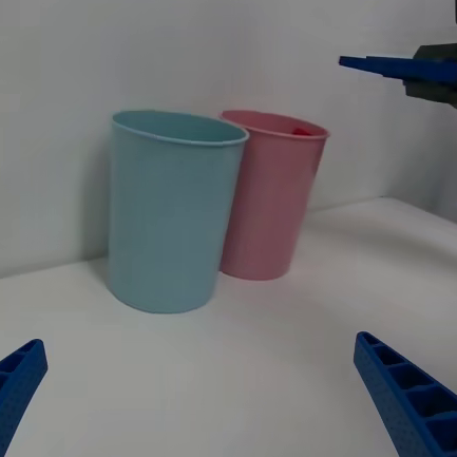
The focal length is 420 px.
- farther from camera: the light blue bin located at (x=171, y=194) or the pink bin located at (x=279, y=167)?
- The pink bin.
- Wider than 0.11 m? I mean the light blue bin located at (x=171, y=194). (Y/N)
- Y.
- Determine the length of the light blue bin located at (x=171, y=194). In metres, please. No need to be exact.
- Approximately 0.27 m.
